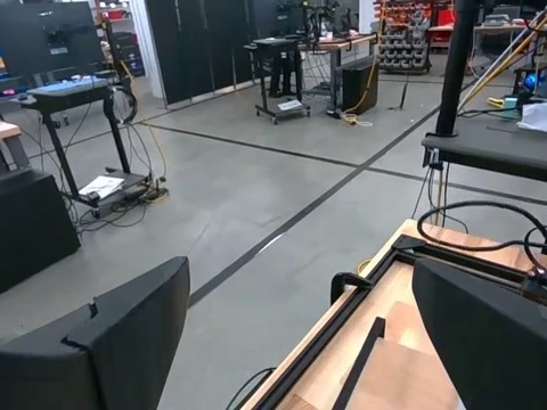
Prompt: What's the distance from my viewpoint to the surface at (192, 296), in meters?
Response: 2.004m

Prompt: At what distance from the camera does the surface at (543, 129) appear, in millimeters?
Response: 1027mm

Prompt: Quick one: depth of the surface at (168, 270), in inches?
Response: 3.7in

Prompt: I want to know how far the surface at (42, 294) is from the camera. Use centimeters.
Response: 211.1cm

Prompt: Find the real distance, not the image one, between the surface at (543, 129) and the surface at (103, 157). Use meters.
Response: 3.635m

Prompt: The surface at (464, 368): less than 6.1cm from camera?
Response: no

